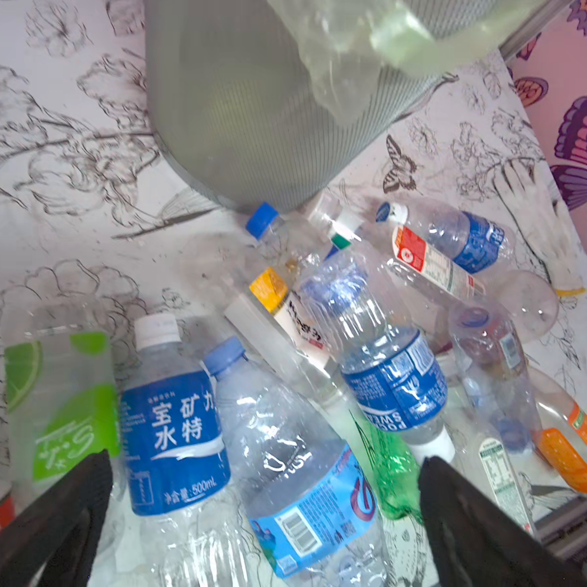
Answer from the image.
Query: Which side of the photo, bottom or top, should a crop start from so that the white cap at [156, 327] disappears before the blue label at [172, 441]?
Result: top
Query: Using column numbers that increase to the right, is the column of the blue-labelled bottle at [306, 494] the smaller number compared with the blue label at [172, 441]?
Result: no
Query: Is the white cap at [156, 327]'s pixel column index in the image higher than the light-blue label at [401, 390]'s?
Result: no
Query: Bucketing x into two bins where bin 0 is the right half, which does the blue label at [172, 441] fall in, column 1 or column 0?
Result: column 1
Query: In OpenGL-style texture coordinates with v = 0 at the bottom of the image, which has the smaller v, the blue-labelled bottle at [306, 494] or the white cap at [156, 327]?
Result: the blue-labelled bottle
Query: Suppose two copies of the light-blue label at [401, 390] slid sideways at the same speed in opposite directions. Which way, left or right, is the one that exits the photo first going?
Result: right
